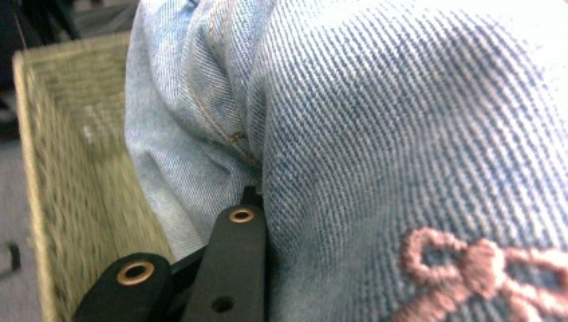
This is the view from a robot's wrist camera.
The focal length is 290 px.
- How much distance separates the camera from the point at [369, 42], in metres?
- About 0.065 m
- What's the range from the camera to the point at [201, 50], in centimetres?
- About 10.2 cm
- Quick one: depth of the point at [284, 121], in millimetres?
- About 75 mm
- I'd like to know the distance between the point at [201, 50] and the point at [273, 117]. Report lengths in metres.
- About 0.046 m
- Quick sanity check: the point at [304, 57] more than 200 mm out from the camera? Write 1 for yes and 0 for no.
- 0
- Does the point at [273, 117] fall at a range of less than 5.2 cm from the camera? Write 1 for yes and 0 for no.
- 0
